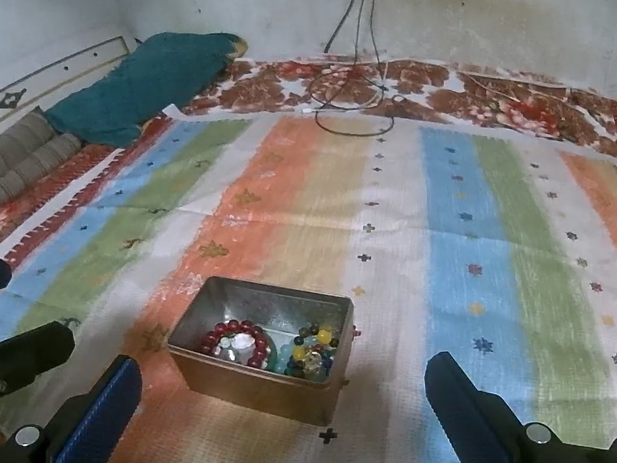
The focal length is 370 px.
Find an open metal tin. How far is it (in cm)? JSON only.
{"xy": [257, 395], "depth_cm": 28.2}
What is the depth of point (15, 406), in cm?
28.9
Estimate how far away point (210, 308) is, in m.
0.35
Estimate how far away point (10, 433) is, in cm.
26.5
